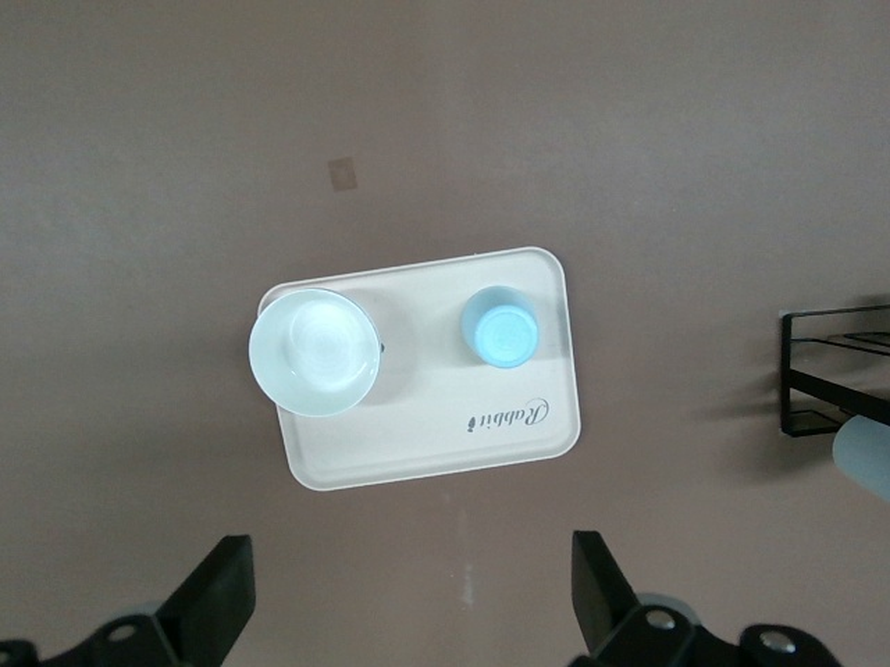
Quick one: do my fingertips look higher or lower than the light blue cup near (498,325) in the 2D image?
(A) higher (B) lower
B
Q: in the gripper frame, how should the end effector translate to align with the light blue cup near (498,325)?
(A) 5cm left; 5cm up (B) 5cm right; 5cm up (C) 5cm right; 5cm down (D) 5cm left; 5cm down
B
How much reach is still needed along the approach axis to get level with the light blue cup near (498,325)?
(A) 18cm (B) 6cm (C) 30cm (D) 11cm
C
